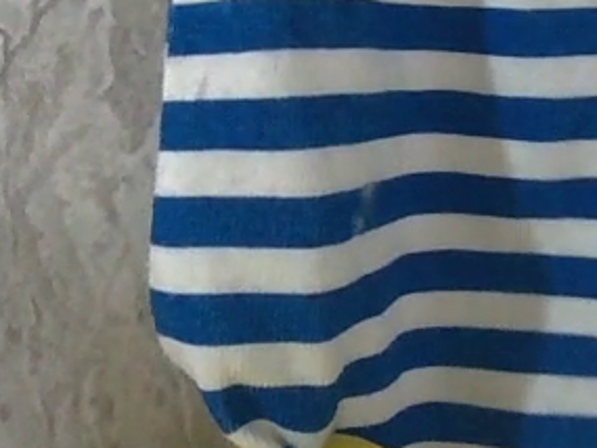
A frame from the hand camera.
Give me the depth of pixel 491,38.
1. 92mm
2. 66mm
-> 1. 92mm
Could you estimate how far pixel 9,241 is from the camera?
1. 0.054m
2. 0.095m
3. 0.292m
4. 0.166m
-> 2. 0.095m
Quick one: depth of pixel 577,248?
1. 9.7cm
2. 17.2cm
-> 1. 9.7cm
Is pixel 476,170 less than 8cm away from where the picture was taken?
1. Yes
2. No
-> 2. No
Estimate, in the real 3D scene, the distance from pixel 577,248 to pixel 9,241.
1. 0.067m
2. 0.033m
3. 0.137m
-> 1. 0.067m
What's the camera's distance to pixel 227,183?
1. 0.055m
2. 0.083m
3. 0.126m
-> 2. 0.083m
